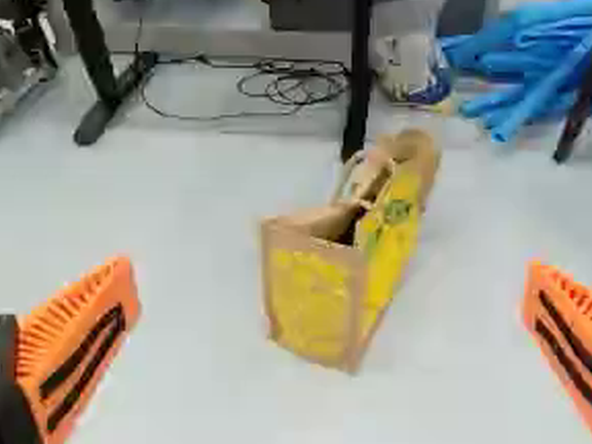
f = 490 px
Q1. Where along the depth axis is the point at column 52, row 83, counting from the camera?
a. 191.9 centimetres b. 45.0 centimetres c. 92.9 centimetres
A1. a

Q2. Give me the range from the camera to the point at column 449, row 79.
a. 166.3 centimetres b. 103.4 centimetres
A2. a

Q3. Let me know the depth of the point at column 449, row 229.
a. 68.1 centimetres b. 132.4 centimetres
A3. b

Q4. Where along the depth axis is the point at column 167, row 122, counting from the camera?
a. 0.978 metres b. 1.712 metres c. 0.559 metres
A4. b

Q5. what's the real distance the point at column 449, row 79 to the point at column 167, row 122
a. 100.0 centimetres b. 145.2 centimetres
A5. a

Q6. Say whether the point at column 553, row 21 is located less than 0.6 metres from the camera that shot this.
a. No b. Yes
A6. a

